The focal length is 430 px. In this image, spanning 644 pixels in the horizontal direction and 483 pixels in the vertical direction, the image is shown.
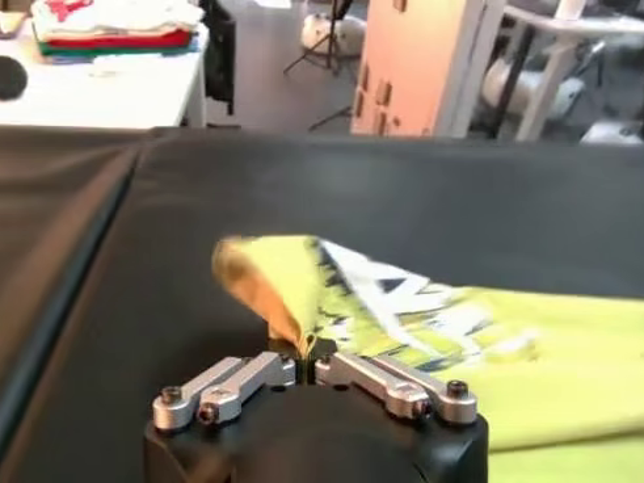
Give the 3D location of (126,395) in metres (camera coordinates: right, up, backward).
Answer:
(-0.124, -0.098, -0.262)

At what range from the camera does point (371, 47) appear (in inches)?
65.71

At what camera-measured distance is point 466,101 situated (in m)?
1.251

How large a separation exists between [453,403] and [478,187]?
401 mm

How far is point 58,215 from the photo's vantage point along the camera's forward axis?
39.1cm

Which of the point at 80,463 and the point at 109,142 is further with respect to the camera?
the point at 109,142

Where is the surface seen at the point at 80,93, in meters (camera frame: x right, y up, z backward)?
(-0.367, 0.225, -0.623)

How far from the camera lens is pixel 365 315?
311 mm

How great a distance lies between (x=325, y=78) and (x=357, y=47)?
1.848ft

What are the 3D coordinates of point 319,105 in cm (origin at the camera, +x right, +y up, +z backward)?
(-2.2, 86.7, -276.6)

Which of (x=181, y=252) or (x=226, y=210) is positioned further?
(x=226, y=210)

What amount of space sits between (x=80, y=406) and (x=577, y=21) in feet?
5.189

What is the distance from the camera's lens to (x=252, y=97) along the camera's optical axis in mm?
2749

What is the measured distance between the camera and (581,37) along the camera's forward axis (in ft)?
4.293

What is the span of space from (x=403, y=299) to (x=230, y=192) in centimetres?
22.2

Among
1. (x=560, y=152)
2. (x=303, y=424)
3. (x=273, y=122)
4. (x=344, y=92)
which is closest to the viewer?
(x=303, y=424)

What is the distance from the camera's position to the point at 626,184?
1.847 feet

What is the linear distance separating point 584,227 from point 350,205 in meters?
0.247

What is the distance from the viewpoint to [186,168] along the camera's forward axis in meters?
0.482

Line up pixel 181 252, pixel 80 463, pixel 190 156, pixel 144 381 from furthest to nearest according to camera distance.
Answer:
pixel 190 156, pixel 181 252, pixel 144 381, pixel 80 463

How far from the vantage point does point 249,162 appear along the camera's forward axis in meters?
0.507

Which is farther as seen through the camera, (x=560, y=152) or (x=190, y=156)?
(x=560, y=152)

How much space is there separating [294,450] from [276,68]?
3.410 meters
